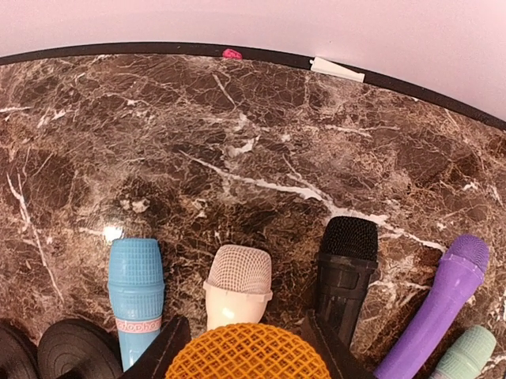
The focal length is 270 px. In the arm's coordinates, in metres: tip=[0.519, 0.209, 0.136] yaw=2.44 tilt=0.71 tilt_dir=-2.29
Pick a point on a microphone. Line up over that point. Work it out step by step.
Microphone: at (349, 246)
Where the gripper would land: (245, 300)
Offset right in the image ≈ 0.071 m
Offset up in the image ≈ 0.034 m
Image right, in the arm's axes = (cos(yaw), sin(yaw)) = (cos(2.44), sin(2.44)) = (-0.764, 0.645)
Image up, in the arm's axes = (-sin(yaw), cos(yaw)) = (-0.645, -0.764)
Move = offset right × image right + offset up × image up = 0.071 × (-0.764, 0.645) + 0.034 × (-0.645, -0.764) = (-0.076, 0.020) m
Target = tip + move = (0.519, 0.209) + (-0.076, 0.020) = (0.443, 0.229) m
Length of the move = √((-0.076)² + 0.020²) = 0.079 m
Already lined up (within 0.02 m)? 0.079 ≥ 0.02, so no
